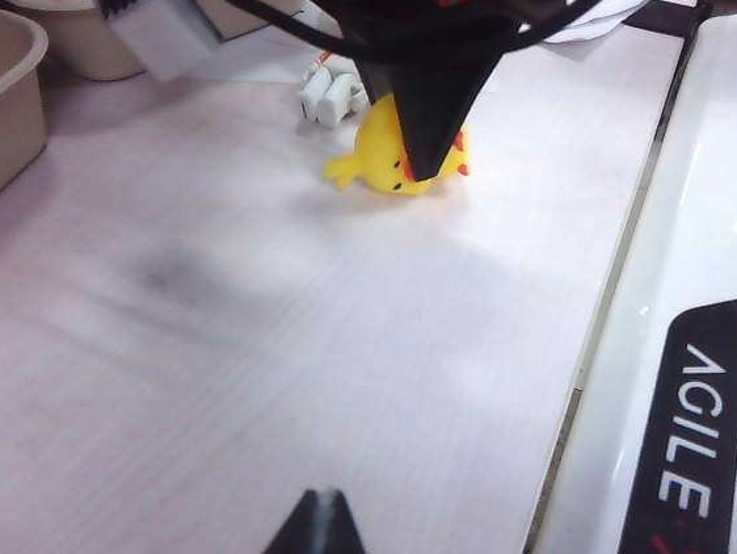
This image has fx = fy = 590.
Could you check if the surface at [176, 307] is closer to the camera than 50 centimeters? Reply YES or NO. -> YES.
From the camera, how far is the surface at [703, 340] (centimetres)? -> 19.8
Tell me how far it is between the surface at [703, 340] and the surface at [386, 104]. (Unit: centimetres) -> 14.2
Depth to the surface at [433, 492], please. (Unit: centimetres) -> 17.1
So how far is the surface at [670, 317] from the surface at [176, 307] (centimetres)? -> 17.4
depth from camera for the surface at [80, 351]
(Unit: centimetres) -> 20.5
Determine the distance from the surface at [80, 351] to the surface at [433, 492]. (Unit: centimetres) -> 12.6
